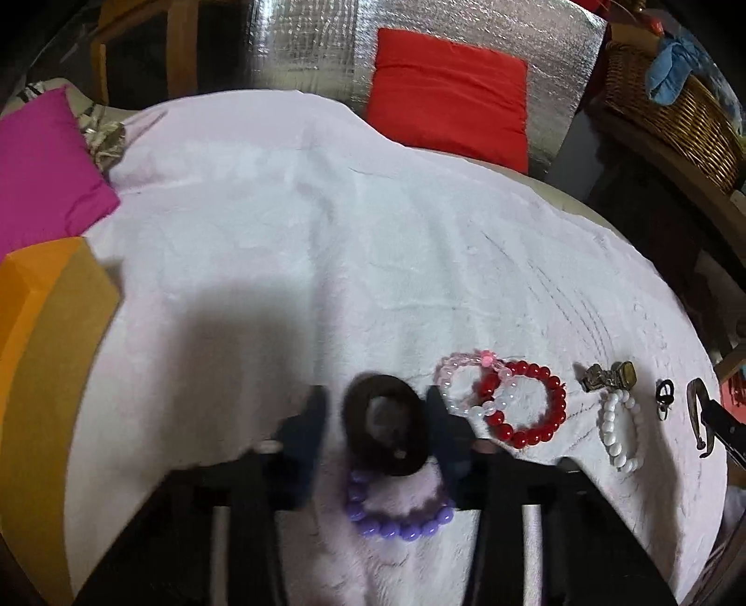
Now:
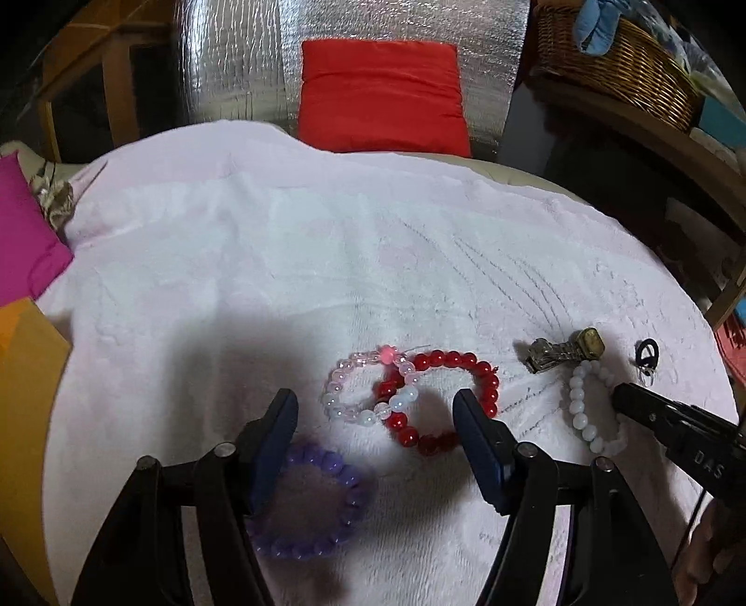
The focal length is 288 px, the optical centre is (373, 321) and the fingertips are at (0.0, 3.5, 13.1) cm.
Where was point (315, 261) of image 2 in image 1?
[411, 256]
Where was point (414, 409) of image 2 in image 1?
[506, 409]
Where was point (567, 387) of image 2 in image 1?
[602, 409]
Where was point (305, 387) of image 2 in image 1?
[415, 379]
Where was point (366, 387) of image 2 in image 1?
[467, 385]
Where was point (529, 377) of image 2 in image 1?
[582, 395]
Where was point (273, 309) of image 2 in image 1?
[376, 297]
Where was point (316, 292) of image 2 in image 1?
[415, 288]
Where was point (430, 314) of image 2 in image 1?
[513, 327]
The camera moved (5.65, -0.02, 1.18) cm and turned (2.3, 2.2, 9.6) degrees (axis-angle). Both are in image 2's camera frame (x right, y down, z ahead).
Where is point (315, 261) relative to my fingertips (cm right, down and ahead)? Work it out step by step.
Same point in image 1: (411, 256)
Lens distortion: small
Corrected for the turn = (411, 256) rotated by (-2.3, -2.2, -9.6) degrees = (389, 264)
Disparity in x = 389 - 315 = 74 px
Pixels from centre = 389 - 373 = 16 px
Depth = (focal length * move right - pixels from centre * move ahead) / disparity = (288 * 5.65 - 16 * 1.18) / 74 = (1627.2 - 18.88) / 74 = 1608.32 / 74 = 21.7 cm
Right of the camera ~ -4.5 cm
Down from the camera ~ -4.7 cm
Offset = (right, down, depth) - fingertips = (-4.5, -4.7, 21.7) - (0.0, 3.5, 13.1) = (-4.5, -8.2, 8.6) cm
Between the fingers? no
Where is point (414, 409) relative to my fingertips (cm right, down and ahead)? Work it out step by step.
Same point in image 1: (506, 409)
Lens distortion: too large to triangulate
Depth by eye ~ 13.6 cm
Right of the camera ~ 2.0 cm
Down from the camera ~ 4.3 cm
Offset = (right, down, depth) - fingertips = (2.0, 4.3, 13.6) - (0.0, 3.5, 13.1) = (2.0, 0.8, 0.5) cm
Between the fingers? maybe
